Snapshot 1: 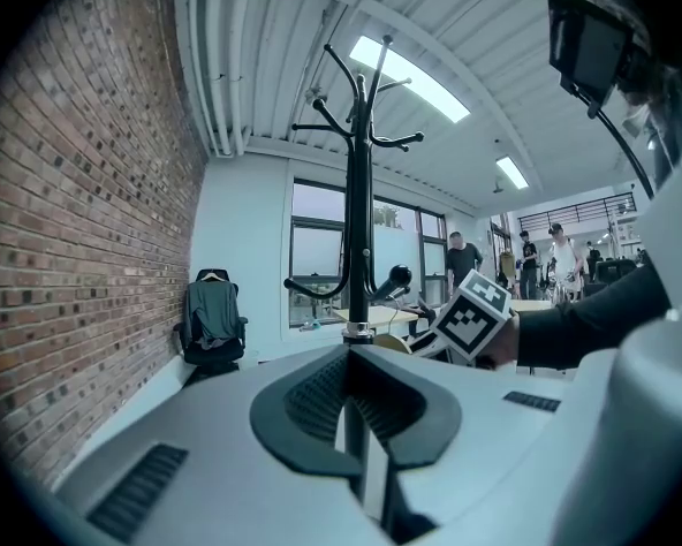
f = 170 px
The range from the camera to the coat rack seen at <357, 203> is 0.29 m.
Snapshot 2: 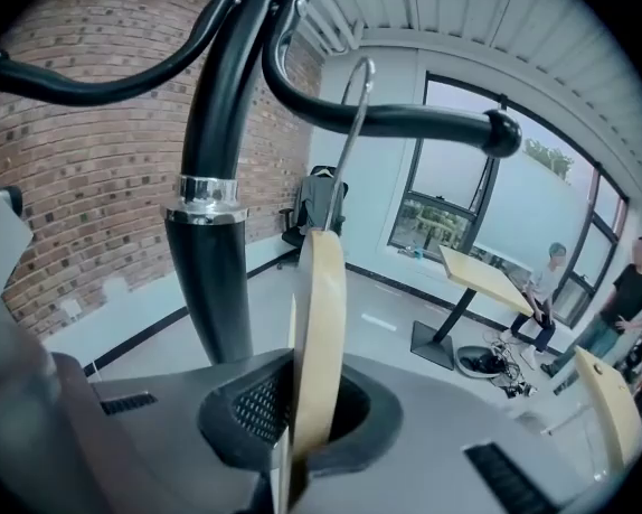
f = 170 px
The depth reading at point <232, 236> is 0.09 m.
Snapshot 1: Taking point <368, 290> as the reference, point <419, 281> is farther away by 3.09 m.
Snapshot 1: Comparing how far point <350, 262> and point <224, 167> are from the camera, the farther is point <224, 167>.
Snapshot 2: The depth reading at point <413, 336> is 1.28 m.
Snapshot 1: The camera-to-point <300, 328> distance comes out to 2.35 m.
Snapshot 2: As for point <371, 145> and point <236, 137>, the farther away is point <371, 145>.
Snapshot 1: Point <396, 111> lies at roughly 1.48 m from the camera.
